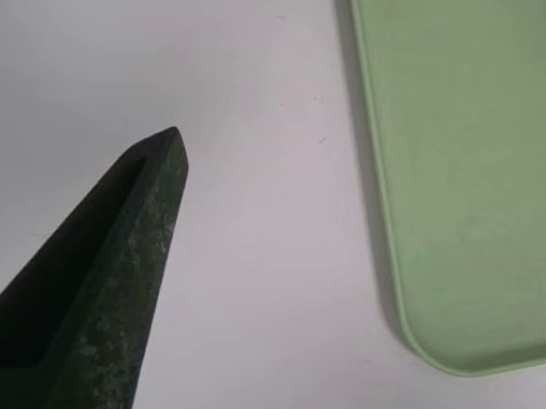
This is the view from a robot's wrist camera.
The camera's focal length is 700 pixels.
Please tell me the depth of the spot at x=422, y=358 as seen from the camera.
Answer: 31.9 centimetres
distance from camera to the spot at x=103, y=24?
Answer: 34.0 centimetres
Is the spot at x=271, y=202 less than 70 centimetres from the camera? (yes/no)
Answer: yes
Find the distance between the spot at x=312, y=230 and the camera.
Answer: 33.0 centimetres
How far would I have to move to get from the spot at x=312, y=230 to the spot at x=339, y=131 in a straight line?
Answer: 4.9 centimetres
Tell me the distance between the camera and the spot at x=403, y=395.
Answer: 32.5 centimetres
